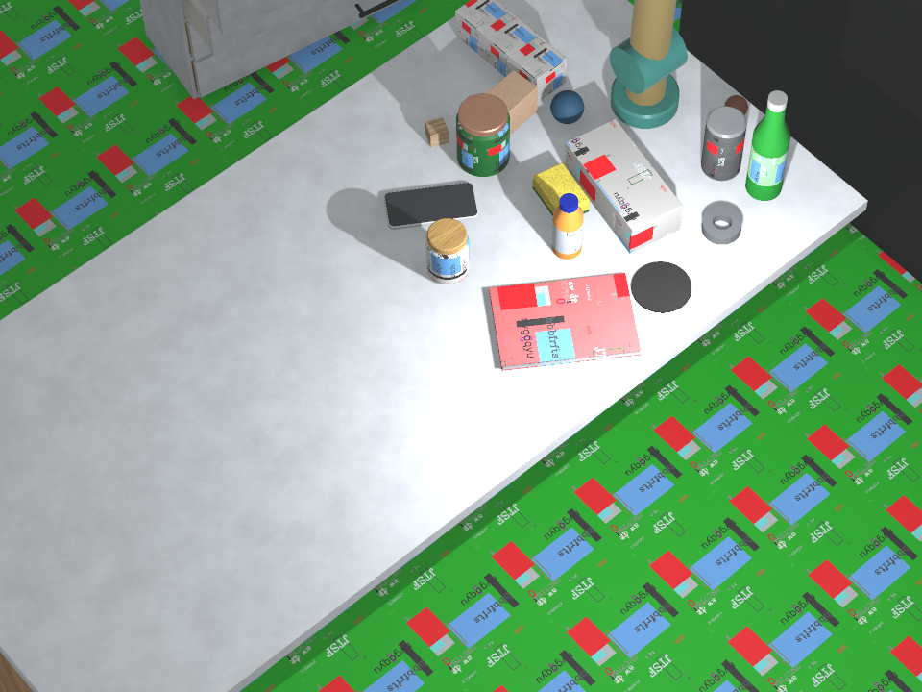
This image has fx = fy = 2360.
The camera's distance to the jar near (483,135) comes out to 3.81m.
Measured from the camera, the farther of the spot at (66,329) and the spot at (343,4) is the spot at (343,4).
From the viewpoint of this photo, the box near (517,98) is 3.92m away.
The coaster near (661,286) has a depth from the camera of 3.78m.
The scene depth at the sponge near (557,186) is 3.86m.
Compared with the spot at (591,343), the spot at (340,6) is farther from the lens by 1.15m.
